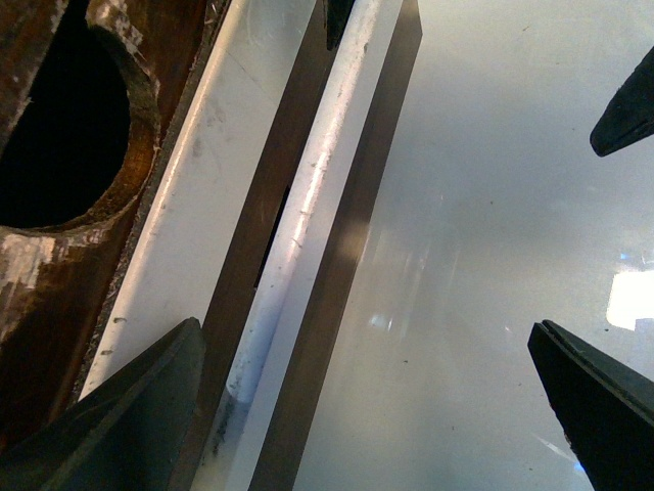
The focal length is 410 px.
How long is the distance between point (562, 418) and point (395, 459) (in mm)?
163

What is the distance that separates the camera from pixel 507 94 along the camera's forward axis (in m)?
0.258

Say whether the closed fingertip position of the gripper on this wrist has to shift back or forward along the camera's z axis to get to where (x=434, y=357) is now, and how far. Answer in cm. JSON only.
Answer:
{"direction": "forward", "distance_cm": 13.4}

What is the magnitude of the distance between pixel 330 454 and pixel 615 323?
0.568 ft

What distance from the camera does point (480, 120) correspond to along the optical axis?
261 mm

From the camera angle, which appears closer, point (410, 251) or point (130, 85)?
point (130, 85)

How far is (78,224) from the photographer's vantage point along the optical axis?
8.4 cm

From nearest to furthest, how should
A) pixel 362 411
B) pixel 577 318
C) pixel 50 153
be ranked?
pixel 50 153, pixel 577 318, pixel 362 411

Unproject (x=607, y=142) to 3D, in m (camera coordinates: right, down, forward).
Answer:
(0.083, -0.032, 0.119)

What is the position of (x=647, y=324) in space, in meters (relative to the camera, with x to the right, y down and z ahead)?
(0.161, 0.037, 0.202)

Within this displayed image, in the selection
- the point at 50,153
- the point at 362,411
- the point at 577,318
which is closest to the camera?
the point at 50,153

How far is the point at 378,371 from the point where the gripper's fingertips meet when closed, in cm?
15.4

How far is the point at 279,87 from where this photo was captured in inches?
4.71

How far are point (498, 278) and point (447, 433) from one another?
9.1 cm

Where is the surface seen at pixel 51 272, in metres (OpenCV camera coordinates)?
(-0.053, 0.004, 0.077)

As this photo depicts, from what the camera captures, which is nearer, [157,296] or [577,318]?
[157,296]

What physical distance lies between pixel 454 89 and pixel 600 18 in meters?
0.092

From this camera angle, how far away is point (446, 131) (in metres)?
0.267

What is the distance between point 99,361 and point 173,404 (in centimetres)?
1.8

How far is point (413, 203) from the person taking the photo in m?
0.263

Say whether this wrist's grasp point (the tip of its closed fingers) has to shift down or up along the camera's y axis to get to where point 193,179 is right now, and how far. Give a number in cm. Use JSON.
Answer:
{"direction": "up", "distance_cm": 3.8}

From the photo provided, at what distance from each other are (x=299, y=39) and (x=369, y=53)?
39mm

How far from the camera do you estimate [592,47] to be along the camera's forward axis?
246 millimetres

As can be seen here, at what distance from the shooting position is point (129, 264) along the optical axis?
8.8 cm

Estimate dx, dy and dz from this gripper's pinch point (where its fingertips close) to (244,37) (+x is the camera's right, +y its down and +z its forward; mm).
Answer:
(-30, -76, 2)

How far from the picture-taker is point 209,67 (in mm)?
97
